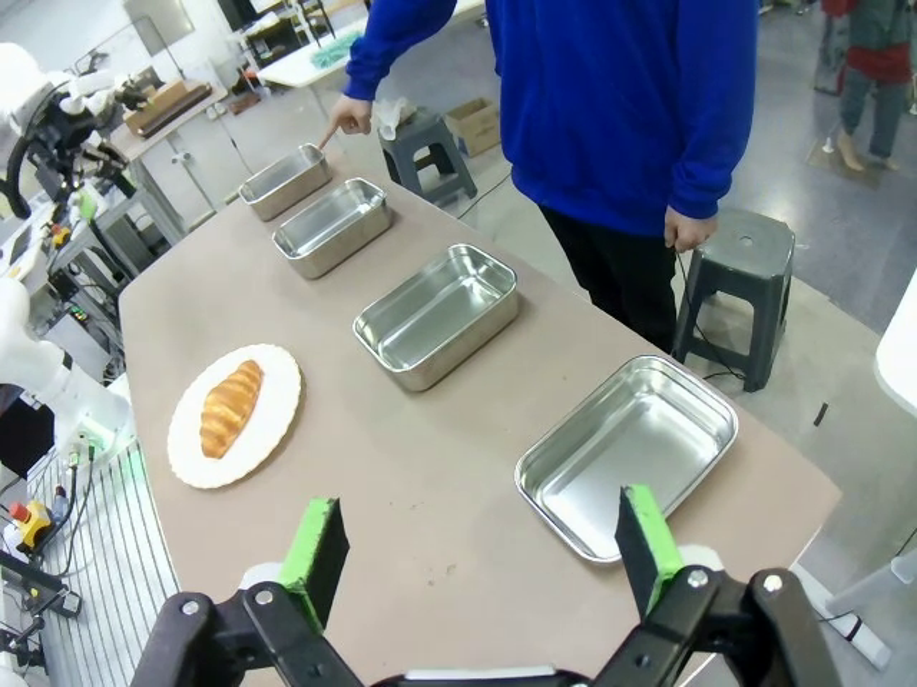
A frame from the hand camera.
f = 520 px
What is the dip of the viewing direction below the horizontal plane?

About 47°

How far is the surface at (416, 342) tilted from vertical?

About 87°

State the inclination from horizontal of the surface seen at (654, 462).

About 1°

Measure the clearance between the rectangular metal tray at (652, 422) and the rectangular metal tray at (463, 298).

About 15.4cm

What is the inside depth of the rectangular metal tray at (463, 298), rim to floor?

About 5.1cm

